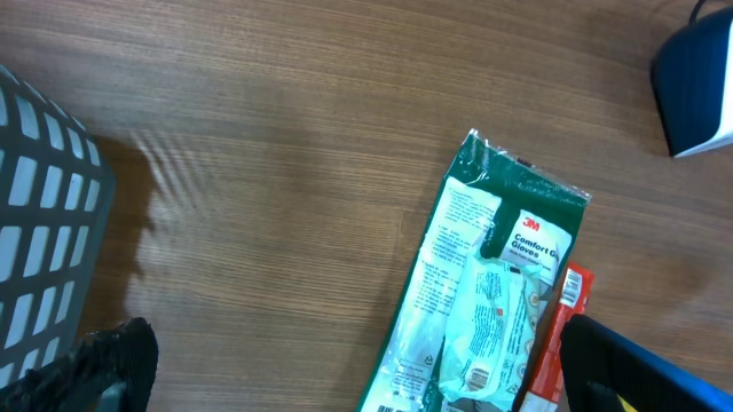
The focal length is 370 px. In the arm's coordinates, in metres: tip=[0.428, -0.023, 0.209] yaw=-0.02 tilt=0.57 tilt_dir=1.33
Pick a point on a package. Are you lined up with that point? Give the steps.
Package: at (505, 205)
Where the gripper would land: (327, 273)
Offset right in the image ≈ 0.154 m
Offset up in the image ≈ 0.060 m
Image right, in the arm's axes = (cos(yaw), sin(yaw)) = (cos(-0.02), sin(-0.02)) = (1.000, -0.020)
Image up, in the arm's axes = (-sin(yaw), cos(yaw)) = (0.020, 1.000)
Move = offset right × image right + offset up × image up = 0.154 × (1.000, -0.020) + 0.060 × (0.020, 1.000) = (0.155, 0.057) m
New position = tip + move = (0.428, -0.023) + (0.155, 0.057) = (0.583, 0.034) m
Length of the move = √(0.155² + 0.057²) = 0.165 m
Lined up (within 0.02 m)? 0.165 ≥ 0.02, so no
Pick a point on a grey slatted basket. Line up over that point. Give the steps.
Grey slatted basket: at (57, 179)
Where the gripper would land: (327, 273)
Offset right in the image ≈ -0.154 m
Offset up in the image ≈ 0.058 m
Image right, in the arm's axes = (cos(yaw), sin(yaw)) = (cos(-0.02), sin(-0.02)) = (1.000, -0.020)
Image up, in the arm's axes = (-sin(yaw), cos(yaw)) = (0.020, 1.000)
Move = offset right × image right + offset up × image up = -0.154 × (1.000, -0.020) + 0.058 × (0.020, 1.000) = (-0.153, 0.061) m
New position = tip + move = (0.428, -0.023) + (-0.153, 0.061) = (0.275, 0.038) m
Length of the move = √((-0.153)² + 0.061²) = 0.165 m
Lined up before the move (within 0.02 m)? 0.165 ≥ 0.02, so no
